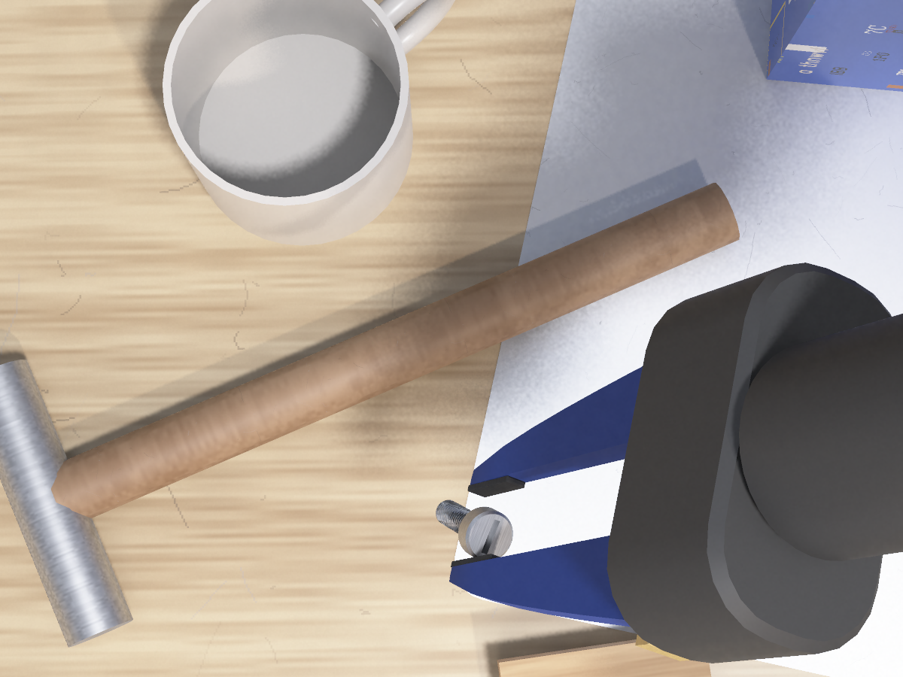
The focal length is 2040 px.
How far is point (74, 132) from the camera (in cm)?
82.4
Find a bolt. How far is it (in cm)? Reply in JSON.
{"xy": [477, 528], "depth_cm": 58.9}
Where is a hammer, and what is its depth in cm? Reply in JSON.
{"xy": [304, 396], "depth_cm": 78.5}
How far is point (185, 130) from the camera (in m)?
0.768
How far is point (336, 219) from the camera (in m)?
0.777
